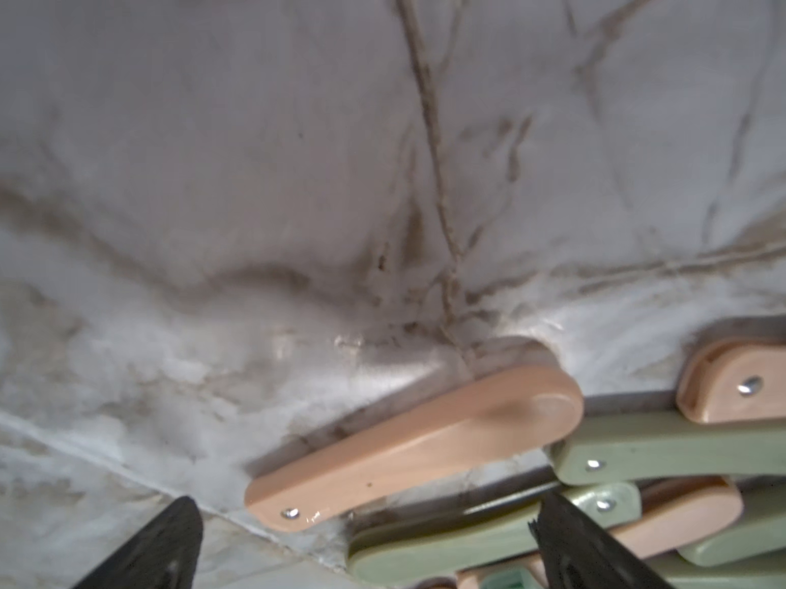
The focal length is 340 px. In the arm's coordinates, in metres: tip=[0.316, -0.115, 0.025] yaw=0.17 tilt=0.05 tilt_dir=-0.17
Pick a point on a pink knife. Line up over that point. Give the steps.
Pink knife: at (415, 449)
Going straight down, the gripper lands at: (367, 492)
Error right in the picture: about 0.012 m
Error up in the picture: about 0.017 m
Picture right, in the arm's axes = (cos(yaw), sin(yaw)) = (cos(0.17), sin(0.17)) = (0.986, 0.169)
Picture up, in the arm's axes = (-sin(yaw), cos(yaw)) = (-0.169, 0.986)
Move = error right * picture right + error up * picture up = 0.012 * (0.986, 0.169) + 0.017 * (-0.169, 0.986) = (0.009, 0.019) m
Goal = tip + move = (0.316, -0.115) + (0.009, 0.019) = (0.325, -0.096) m
Distance to move = sqrt(0.009^2 + 0.019^2) = 0.021 m
Lined up already (within 0.02 m)? 0.021 >= 0.02, so no
